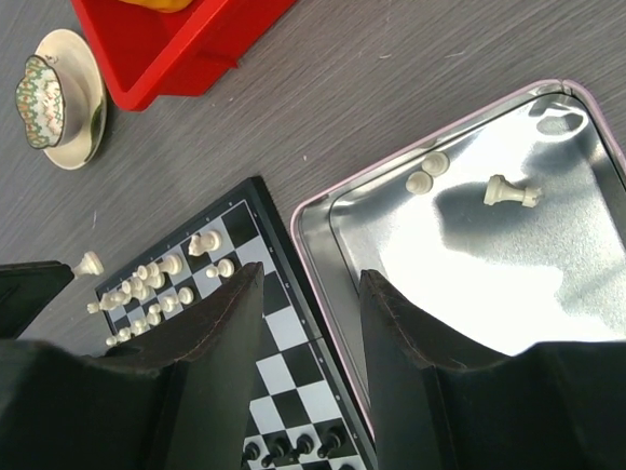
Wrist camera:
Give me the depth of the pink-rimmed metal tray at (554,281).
roughly 25.0 centimeters
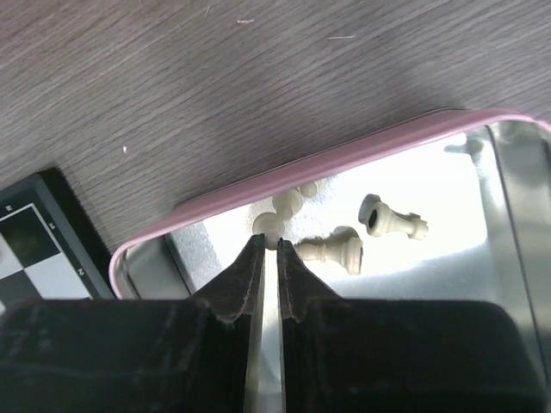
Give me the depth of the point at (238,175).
roughly 18.6 centimeters
